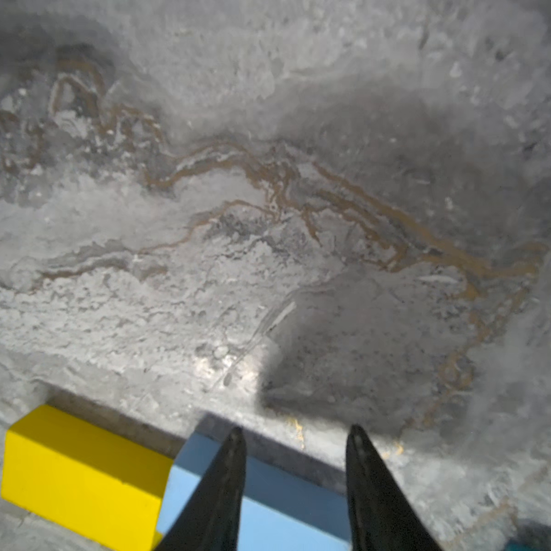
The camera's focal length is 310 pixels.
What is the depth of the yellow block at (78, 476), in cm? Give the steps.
True span ~ 5.8 cm
Opposite edges: (5, 443), (159, 512)
Apparent span = sqrt((159 - 5)**2 + (512 - 443)**2) = 169 px
Distance from the camera = focal length * true span / apparent span = 310 * 5.8 / 169 = 10.6 cm
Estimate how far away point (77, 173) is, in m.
0.10
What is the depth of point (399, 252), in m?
0.09
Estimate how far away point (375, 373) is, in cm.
9.9
